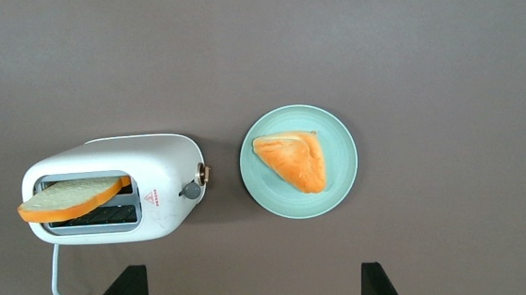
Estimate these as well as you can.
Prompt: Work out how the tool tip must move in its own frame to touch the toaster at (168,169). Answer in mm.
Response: Left by 145 mm, then down by 35 mm, then forward by 338 mm

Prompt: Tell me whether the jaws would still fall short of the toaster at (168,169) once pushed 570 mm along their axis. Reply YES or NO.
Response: NO

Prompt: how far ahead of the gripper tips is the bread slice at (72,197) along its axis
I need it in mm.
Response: About 296 mm

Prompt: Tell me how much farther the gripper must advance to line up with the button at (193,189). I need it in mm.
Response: About 347 mm

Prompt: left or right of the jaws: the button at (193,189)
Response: Left

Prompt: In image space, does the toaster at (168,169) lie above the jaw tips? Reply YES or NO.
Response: YES

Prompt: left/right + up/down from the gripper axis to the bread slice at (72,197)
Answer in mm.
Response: Left by 256 mm, then down by 63 mm

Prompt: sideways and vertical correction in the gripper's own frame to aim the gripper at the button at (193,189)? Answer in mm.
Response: Left by 115 mm, then down by 65 mm

